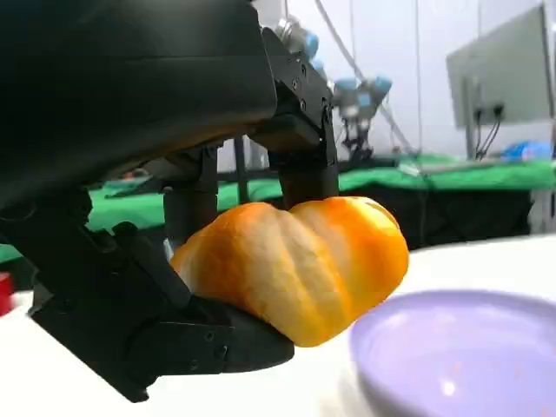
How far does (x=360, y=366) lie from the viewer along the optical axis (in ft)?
0.817

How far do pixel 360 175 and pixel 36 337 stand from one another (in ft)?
2.689

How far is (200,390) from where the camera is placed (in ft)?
0.894

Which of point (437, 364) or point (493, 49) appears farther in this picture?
point (493, 49)

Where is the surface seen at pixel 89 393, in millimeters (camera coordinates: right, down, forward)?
(-161, 153, 281)

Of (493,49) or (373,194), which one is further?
(493,49)

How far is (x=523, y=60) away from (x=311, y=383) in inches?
51.98

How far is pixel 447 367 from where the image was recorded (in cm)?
26.4

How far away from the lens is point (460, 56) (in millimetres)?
1449

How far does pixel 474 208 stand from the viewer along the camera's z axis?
2.761 feet

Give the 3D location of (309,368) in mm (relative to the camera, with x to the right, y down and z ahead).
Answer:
(23, 134, 287)

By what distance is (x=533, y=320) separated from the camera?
0.300 m

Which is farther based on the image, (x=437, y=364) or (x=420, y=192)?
(x=420, y=192)

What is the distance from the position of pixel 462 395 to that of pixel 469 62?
4.968 feet

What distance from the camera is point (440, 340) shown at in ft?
0.973

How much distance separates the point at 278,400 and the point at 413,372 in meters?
0.105

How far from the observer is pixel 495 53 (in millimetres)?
1237

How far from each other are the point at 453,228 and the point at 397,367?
2.217 feet

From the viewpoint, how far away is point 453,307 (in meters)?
0.338

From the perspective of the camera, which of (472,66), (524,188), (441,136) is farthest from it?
(441,136)

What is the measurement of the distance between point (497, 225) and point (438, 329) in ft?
2.170

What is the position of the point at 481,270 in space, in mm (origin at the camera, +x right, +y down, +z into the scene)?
(276, 85, 470)

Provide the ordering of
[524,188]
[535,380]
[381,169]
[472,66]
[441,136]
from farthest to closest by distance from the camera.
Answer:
[441,136] > [472,66] > [381,169] > [524,188] > [535,380]
